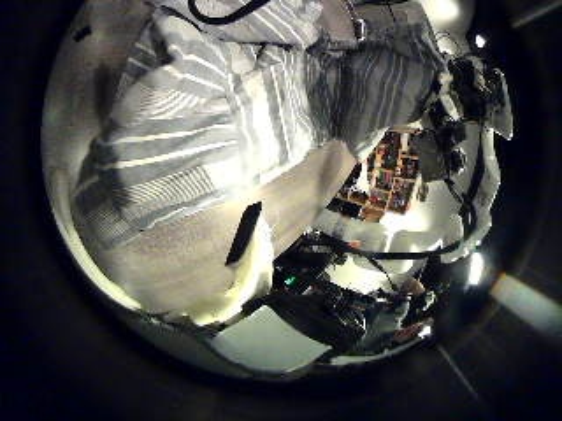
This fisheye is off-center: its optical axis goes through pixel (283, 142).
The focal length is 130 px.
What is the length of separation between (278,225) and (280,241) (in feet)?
0.168

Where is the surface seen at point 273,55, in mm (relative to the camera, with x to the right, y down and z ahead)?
(-10, -86, 117)

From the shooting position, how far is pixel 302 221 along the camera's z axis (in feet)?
0.977

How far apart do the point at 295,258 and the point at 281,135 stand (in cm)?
57.6

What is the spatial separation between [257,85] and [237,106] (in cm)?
2.5

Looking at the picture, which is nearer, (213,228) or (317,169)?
(213,228)

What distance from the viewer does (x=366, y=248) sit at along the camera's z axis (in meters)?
0.333

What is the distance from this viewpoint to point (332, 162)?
0.385m

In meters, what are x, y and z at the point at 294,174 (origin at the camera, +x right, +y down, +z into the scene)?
(0.020, 0.061, 0.243)

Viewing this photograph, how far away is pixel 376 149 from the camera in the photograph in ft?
6.389

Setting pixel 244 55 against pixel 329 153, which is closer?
pixel 244 55

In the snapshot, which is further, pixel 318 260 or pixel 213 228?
pixel 318 260

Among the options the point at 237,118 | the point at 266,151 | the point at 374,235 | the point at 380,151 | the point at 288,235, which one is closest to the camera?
the point at 237,118

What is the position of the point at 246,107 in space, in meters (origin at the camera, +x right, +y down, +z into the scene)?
(-0.028, -0.026, 0.098)

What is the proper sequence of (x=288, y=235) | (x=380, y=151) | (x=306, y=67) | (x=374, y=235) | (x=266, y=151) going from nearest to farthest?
(x=266, y=151)
(x=306, y=67)
(x=288, y=235)
(x=374, y=235)
(x=380, y=151)

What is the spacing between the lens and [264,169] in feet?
0.381

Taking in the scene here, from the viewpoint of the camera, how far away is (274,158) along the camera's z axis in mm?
122

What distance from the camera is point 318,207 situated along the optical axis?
0.358 metres

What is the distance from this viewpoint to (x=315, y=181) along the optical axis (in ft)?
1.023

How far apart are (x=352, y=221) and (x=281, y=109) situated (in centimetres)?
50.7

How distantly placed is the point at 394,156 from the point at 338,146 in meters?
2.321

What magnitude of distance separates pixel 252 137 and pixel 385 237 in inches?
21.83

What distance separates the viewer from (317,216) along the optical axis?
36.0cm
